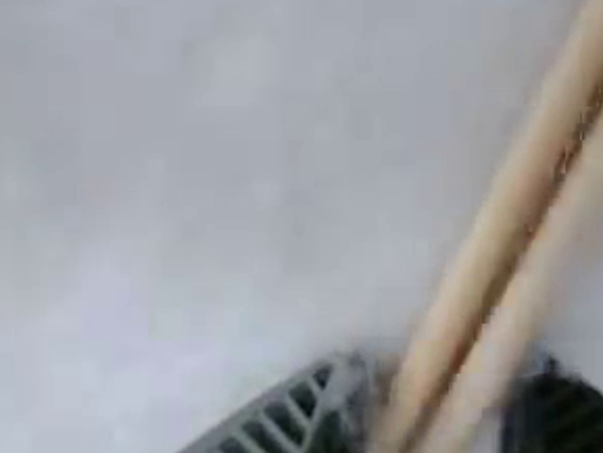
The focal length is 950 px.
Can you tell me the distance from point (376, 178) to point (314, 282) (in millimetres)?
18

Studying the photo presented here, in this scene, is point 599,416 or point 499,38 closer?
point 499,38

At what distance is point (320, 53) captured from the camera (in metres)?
0.109

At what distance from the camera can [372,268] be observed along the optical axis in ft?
0.415

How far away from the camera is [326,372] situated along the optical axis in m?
0.136

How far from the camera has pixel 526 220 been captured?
0.464 ft

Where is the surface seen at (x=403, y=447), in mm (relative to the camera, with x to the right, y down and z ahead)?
(18, 38, 164)

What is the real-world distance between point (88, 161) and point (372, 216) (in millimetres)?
35

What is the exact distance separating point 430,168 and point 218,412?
0.053 meters

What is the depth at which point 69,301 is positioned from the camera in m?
0.126

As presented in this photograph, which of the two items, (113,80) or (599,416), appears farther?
(599,416)

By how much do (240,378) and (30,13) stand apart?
2.32 inches

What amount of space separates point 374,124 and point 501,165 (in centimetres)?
2.8

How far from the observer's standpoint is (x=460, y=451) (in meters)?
0.162

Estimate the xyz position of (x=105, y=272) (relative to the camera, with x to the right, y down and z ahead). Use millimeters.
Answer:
(-25, 6, 124)

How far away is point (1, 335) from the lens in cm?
12.9

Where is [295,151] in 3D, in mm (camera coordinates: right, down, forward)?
(-1, -9, 116)

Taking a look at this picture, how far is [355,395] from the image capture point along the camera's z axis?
0.140 meters

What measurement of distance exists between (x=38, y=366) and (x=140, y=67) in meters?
0.046

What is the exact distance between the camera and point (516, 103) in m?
0.119
